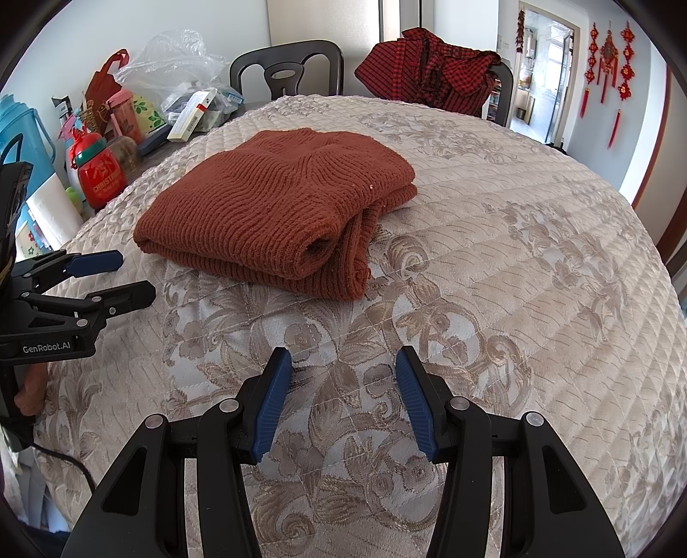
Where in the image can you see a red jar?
[101,174]

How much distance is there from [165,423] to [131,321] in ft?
0.395

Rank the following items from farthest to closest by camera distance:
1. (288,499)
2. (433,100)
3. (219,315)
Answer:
(433,100)
(219,315)
(288,499)

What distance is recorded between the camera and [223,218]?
13.0 cm

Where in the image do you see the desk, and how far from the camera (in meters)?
(494, 266), 0.160 meters

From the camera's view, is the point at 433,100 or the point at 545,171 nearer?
the point at 545,171

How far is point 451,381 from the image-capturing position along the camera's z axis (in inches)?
4.51

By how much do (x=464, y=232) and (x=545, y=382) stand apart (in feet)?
0.401

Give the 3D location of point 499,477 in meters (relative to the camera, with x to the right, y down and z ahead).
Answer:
(0.072, 0.086, 0.081)

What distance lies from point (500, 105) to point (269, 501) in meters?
0.919

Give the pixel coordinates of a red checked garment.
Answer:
(434, 69)

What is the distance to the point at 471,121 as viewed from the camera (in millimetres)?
393

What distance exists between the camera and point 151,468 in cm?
4.4

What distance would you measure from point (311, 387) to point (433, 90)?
0.814 metres

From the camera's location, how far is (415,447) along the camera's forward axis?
0.097 metres

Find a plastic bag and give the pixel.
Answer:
(172,65)

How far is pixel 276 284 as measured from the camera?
0.149m

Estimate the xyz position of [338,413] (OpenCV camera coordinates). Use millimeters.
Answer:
(-1, 55, 108)

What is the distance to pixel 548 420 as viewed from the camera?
0.094 metres

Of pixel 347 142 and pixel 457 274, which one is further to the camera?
pixel 347 142

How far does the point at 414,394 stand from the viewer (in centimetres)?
8.9

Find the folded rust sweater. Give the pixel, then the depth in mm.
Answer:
[279,215], 125 mm
